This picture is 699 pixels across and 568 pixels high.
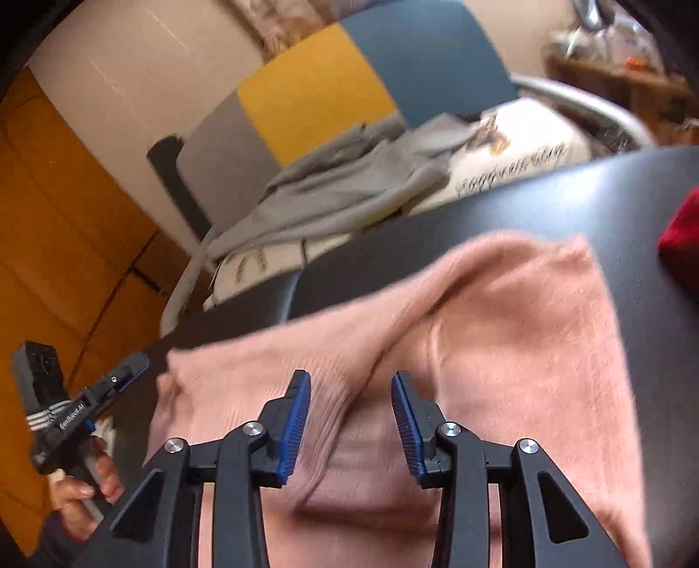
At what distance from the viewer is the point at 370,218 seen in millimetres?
515

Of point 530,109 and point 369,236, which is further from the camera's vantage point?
point 530,109

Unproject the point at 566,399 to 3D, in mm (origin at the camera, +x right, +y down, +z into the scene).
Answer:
(110, 47, 96)

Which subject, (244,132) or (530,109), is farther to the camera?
(244,132)

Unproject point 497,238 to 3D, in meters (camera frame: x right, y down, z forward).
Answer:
(0.095, -0.042, 0.147)

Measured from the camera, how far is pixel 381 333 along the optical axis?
15.8 centimetres

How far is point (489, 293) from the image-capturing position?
144 millimetres

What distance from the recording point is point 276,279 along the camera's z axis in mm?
356

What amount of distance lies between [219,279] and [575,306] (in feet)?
2.56

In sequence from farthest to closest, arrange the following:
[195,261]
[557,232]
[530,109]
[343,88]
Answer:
[195,261] > [343,88] > [530,109] > [557,232]

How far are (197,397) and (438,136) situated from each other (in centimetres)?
61.0

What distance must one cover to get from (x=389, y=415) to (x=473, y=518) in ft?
0.33

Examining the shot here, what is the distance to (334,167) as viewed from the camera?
609 mm

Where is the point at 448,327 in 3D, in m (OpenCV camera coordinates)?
(0.060, 0.013, 0.152)

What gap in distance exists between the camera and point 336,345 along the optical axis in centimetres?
16.8

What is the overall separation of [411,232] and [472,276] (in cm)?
12.6

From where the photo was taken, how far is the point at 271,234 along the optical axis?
63.4 centimetres

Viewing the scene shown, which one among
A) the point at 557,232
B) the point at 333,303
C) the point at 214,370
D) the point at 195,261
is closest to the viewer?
the point at 557,232

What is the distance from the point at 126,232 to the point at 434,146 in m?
1.38

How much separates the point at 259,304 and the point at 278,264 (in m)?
0.28

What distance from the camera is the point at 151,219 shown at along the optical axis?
1.13 m

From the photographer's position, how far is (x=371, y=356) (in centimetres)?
15.6

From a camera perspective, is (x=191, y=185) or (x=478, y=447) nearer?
(x=478, y=447)
